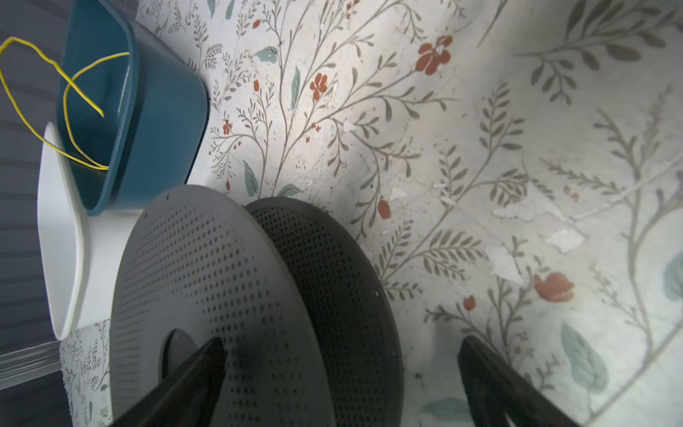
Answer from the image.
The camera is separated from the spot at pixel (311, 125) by 17 cm.
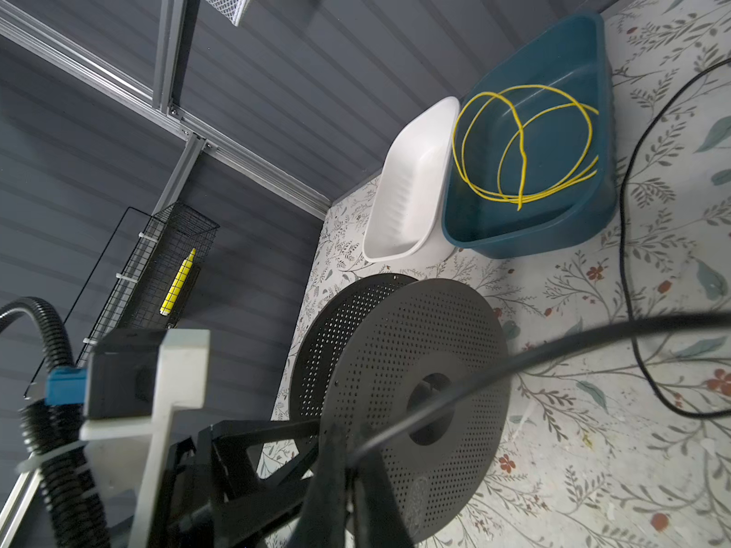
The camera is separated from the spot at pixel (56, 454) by 12 cm.
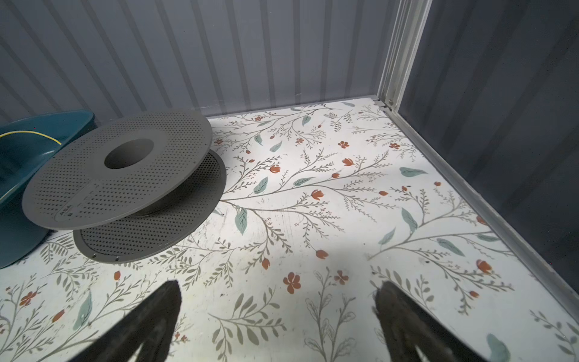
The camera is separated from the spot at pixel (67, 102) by 42 cm.
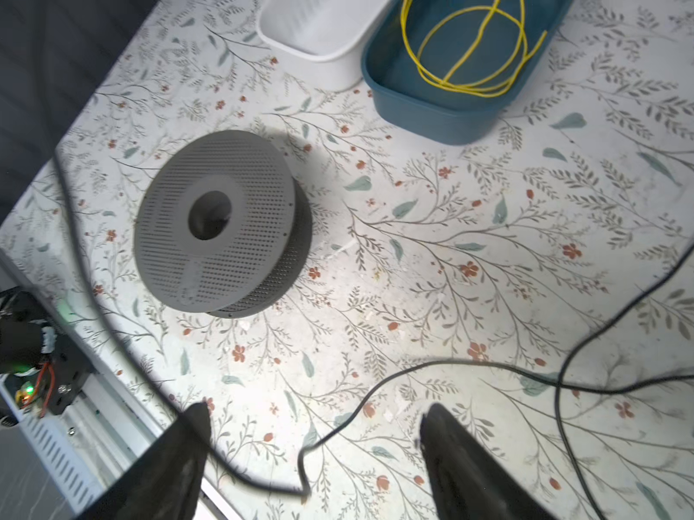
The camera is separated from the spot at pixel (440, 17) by 39 cm.
